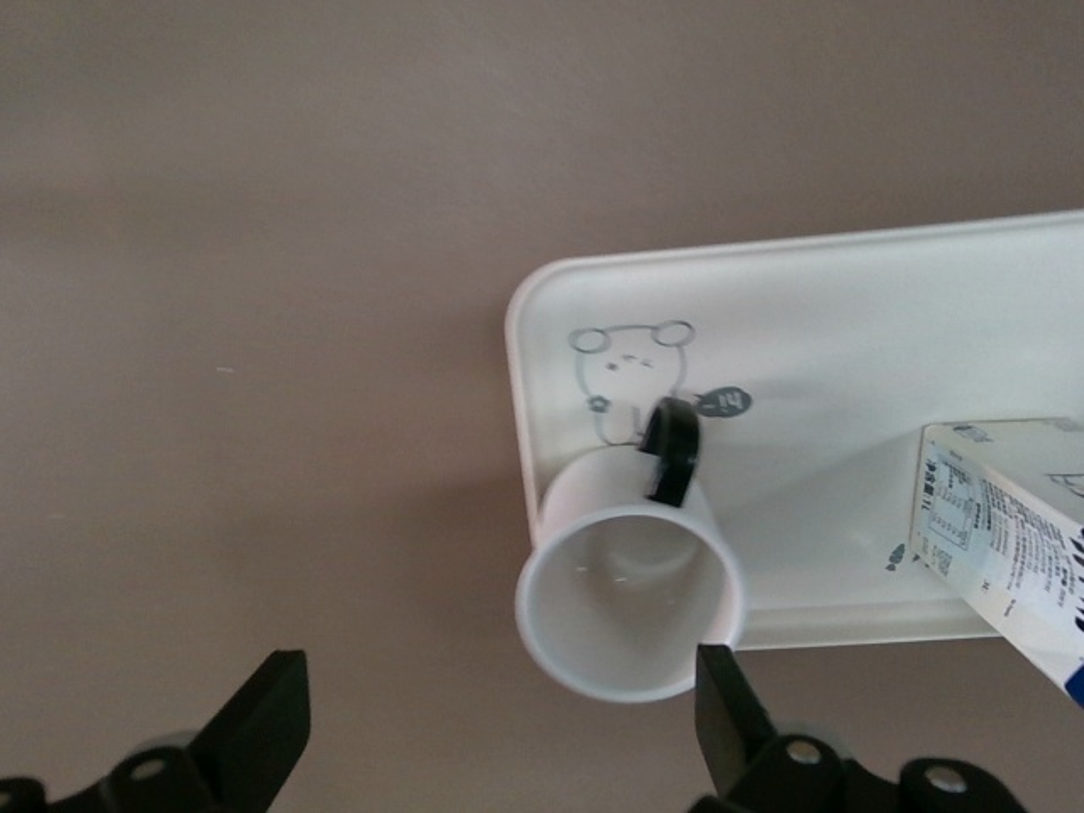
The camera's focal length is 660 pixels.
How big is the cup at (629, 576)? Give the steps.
Physical size ≈ 9.1 cm
Opposite edges: (533, 548), (745, 611)
Size in the image = √((745 − 533)² + (611 − 548)²) = 221 px
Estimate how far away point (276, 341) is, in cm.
33.7
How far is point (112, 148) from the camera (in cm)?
31.4
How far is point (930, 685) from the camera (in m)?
0.375
